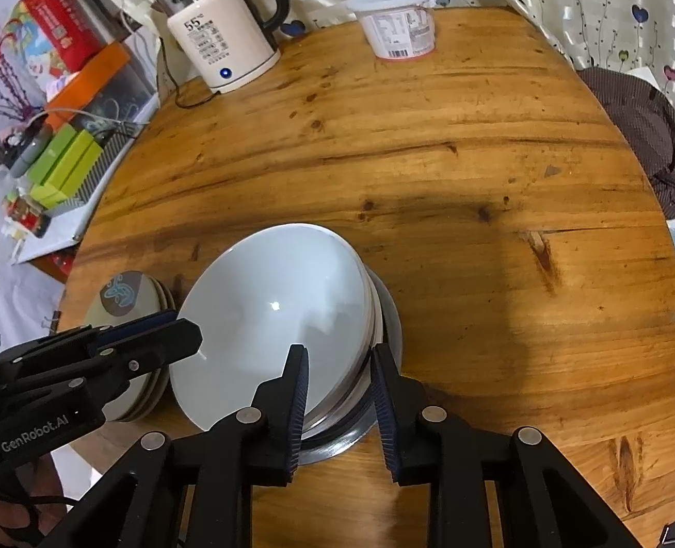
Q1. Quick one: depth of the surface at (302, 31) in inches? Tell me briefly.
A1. It's roughly 19.4 inches from the lens.

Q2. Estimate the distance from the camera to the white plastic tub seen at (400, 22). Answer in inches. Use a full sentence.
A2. The white plastic tub seen at (400, 22) sits about 11.0 inches away.

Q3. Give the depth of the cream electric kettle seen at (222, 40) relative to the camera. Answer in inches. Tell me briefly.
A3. It's 14.7 inches away.

